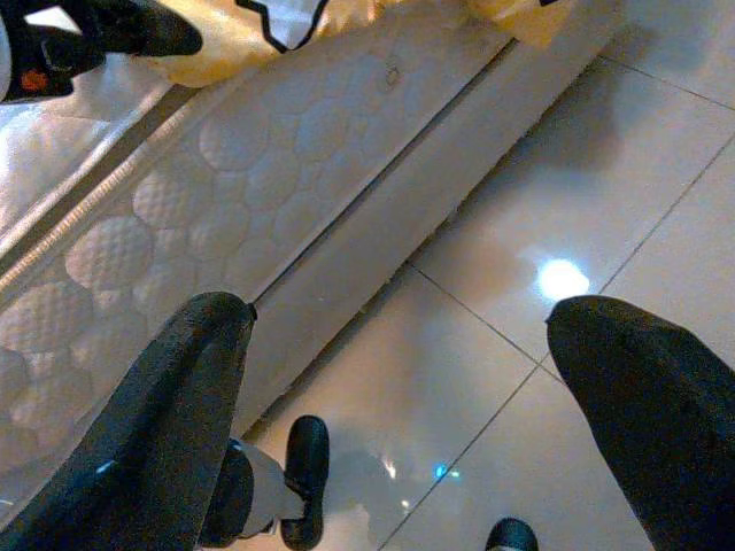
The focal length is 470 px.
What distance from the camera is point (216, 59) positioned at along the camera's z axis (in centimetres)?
29.9

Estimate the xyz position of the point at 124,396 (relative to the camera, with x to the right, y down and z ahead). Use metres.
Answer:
(-0.034, 0.018, 0.066)

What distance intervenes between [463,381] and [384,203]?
294mm

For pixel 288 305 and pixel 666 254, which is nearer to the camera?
pixel 288 305

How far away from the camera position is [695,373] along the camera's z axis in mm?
66

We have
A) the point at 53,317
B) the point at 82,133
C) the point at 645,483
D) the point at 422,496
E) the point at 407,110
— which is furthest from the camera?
the point at 422,496

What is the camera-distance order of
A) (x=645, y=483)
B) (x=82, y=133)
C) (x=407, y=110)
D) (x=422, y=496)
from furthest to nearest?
(x=422, y=496) → (x=407, y=110) → (x=82, y=133) → (x=645, y=483)

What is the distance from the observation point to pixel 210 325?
3.28 inches

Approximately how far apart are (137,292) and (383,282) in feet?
1.292

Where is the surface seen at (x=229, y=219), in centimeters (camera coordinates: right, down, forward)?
(-11.8, -4.5, 40.3)

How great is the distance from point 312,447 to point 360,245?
303 millimetres

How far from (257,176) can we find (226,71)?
100 millimetres

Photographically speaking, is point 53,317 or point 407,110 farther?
point 407,110

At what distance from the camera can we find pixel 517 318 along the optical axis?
697mm

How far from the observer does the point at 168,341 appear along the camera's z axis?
3.02 inches

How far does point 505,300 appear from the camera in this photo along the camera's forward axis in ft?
2.333

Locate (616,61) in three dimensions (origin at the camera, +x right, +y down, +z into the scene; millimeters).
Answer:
(451, -381, 837)

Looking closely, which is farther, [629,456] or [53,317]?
[53,317]

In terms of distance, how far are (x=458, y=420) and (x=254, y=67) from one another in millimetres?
532

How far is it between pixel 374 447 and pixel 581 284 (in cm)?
38.8

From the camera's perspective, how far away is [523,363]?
67.0 cm

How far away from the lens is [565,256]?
71.7 cm

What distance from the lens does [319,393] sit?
729 millimetres
